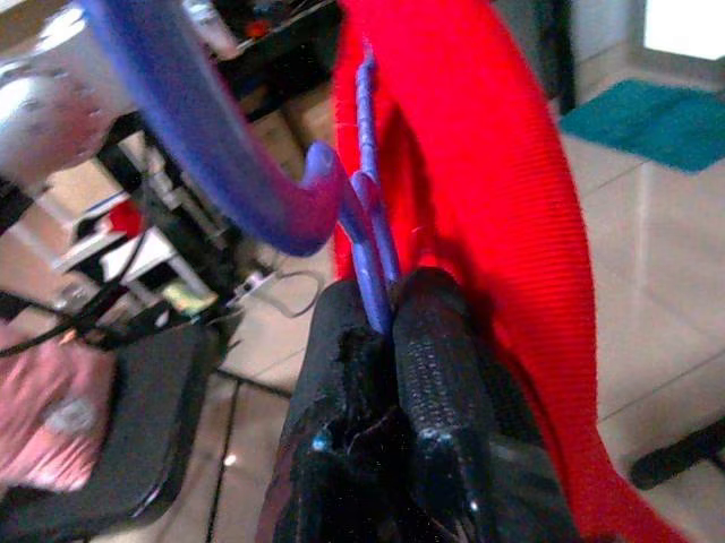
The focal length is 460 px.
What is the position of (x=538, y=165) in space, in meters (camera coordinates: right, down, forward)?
(0.026, -0.015, 0.070)

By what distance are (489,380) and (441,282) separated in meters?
0.019

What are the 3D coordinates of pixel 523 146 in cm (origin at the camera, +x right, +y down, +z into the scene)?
(2.4, -1.8, 7.0)

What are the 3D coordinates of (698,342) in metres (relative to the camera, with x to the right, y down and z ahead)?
(0.647, 0.148, 0.891)

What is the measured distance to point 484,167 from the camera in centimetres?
7.3

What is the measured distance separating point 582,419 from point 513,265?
2.7 centimetres

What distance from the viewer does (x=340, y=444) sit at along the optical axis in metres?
0.056

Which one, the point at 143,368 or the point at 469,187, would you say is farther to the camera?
the point at 143,368

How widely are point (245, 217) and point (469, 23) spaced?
0.049 meters

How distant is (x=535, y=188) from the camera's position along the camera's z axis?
0.070 metres

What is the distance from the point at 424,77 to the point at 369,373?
0.049 metres

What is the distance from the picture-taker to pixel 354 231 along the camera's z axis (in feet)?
0.236

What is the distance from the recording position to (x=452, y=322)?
0.220ft

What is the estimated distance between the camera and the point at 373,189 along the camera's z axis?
0.259 ft

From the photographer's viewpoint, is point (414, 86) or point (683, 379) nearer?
point (414, 86)

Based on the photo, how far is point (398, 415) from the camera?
62 mm

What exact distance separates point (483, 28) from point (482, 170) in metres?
0.023

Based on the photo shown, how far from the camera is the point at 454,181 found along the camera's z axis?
0.254 ft

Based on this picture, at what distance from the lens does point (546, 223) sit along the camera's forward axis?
69mm
